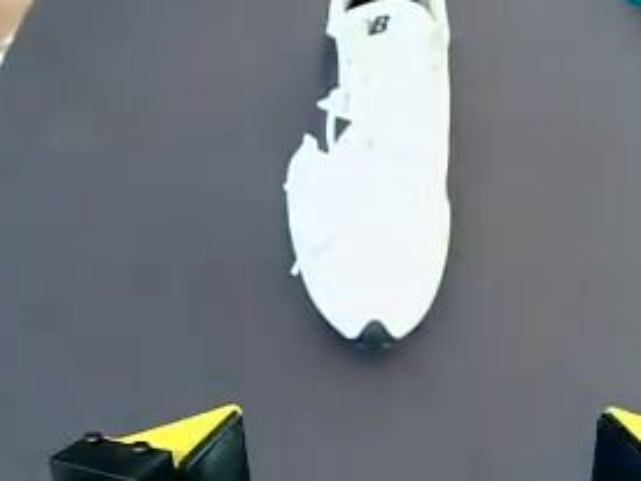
**How far back from the lens is the point at (175, 122)?**
0.383 metres.

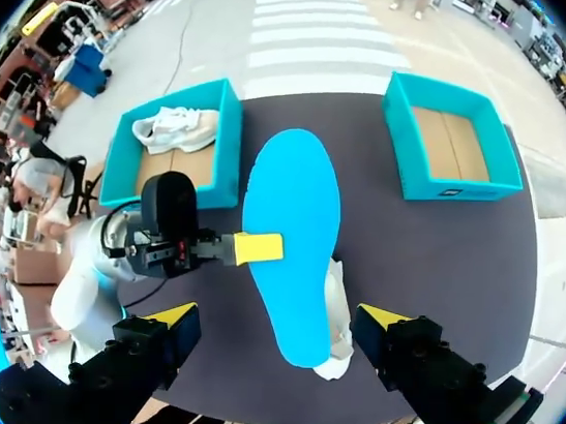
**How far back from the lens is the point at (98, 170)?**
1.649 metres.

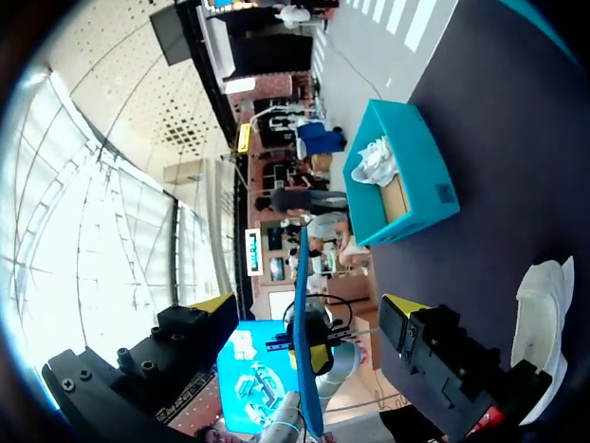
**How far back from the lens is the point at (184, 103)?**
4.431 metres.

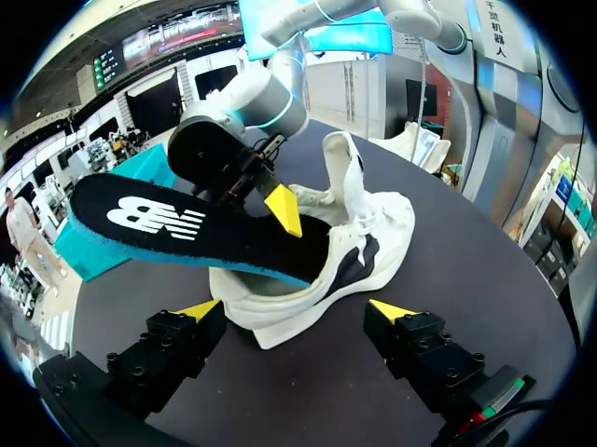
**How far back from the lens is the point at (376, 151)?**
0.524 metres.

